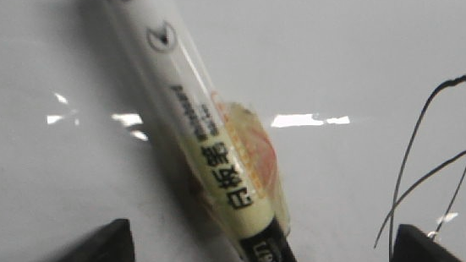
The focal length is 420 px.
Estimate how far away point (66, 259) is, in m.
0.088
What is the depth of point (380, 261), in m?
0.181
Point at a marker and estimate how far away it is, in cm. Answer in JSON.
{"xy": [156, 39], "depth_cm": 10.3}
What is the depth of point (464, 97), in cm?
19.8
